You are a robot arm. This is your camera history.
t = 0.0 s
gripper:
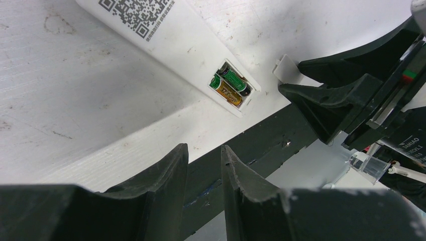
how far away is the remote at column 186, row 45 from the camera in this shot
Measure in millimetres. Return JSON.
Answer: {"estimate_mm": 129}
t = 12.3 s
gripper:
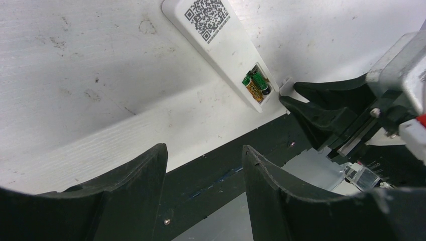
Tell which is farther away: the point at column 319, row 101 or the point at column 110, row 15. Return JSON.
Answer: {"estimate": "point at column 319, row 101"}
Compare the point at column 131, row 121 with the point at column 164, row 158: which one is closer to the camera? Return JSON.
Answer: {"estimate": "point at column 164, row 158"}
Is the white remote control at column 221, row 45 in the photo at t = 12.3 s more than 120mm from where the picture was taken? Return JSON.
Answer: {"estimate": true}
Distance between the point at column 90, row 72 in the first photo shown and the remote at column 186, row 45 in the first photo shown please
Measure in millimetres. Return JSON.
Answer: {"estimate_mm": 57}
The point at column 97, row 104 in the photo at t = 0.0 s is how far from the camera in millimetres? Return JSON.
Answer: {"estimate_mm": 136}
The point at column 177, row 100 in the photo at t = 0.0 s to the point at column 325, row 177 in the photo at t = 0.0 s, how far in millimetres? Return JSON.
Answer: {"estimate_mm": 644}
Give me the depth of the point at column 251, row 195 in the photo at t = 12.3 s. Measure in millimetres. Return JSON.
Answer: {"estimate_mm": 113}
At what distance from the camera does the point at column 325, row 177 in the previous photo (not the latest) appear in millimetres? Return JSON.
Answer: {"estimate_mm": 662}
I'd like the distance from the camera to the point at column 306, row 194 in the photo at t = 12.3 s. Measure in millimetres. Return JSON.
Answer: {"estimate_mm": 67}
